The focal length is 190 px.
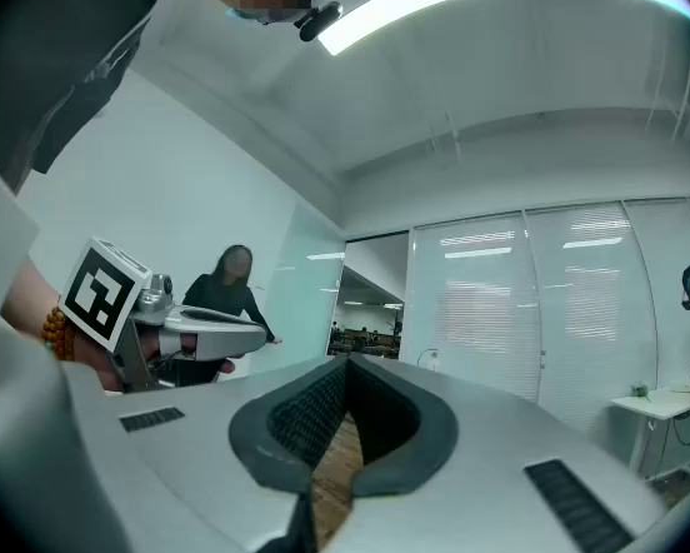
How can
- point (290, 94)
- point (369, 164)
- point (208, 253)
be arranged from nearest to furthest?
point (208, 253) < point (290, 94) < point (369, 164)

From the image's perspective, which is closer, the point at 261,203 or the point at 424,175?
the point at 261,203

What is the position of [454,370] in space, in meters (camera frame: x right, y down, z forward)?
(0.842, 0.750, 1.288)

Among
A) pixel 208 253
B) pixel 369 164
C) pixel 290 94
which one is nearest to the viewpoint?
pixel 208 253

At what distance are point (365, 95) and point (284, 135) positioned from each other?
1069 millimetres

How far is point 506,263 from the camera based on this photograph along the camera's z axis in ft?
4.082

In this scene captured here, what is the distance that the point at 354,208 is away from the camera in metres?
2.552

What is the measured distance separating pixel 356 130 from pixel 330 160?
24.62 inches

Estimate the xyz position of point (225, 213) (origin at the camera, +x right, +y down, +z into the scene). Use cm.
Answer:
(-103.0, -52.5, 141.2)

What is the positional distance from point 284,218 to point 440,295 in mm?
1670

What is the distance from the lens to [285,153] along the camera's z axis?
200.2cm

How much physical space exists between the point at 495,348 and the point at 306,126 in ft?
9.971

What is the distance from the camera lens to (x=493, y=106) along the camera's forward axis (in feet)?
3.966

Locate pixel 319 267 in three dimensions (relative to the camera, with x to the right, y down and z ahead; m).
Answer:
(-0.292, -0.105, 2.137)

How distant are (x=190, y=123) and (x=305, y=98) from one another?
4.164 ft

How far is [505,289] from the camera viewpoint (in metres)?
1.211

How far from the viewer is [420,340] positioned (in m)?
1.537

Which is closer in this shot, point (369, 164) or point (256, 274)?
point (256, 274)

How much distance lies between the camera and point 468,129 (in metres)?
1.558

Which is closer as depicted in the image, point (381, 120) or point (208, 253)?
point (208, 253)

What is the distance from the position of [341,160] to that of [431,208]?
1.488 m

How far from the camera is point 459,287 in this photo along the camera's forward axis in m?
1.458

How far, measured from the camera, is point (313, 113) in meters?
1.779
